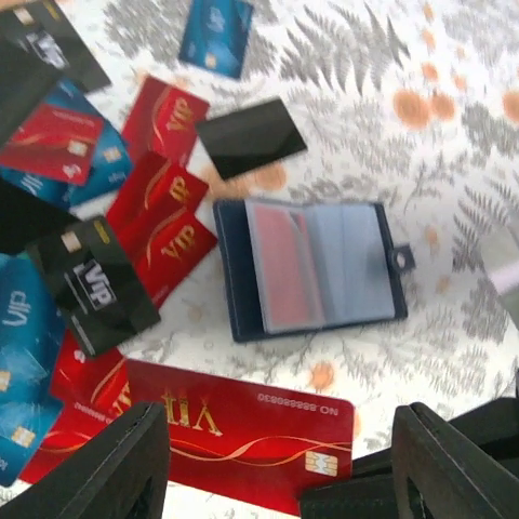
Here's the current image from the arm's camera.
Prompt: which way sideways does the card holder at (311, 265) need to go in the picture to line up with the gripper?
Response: left

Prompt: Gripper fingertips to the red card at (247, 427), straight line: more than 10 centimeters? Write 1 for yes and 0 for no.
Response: 0

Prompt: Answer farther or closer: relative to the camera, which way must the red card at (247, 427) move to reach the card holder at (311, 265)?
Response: farther

